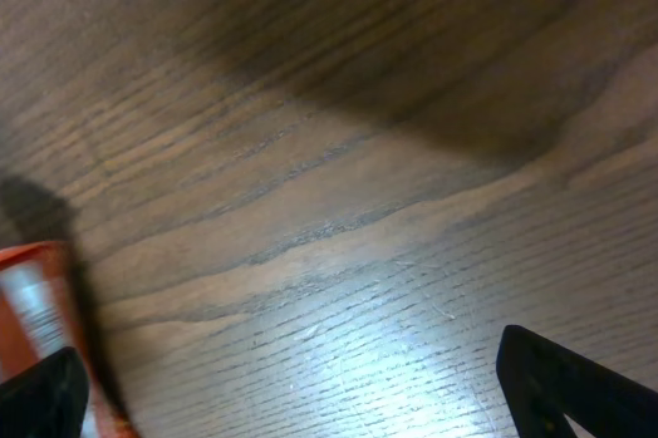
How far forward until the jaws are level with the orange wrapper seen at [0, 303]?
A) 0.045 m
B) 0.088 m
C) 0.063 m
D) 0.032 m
C
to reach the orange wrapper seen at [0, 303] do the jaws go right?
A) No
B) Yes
A
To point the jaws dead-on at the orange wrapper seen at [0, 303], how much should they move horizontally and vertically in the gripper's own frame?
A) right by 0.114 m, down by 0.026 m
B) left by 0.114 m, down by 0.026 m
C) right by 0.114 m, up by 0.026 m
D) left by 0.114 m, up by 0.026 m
B
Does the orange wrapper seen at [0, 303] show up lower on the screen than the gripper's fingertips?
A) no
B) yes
A
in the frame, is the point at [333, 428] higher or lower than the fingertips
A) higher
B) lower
B
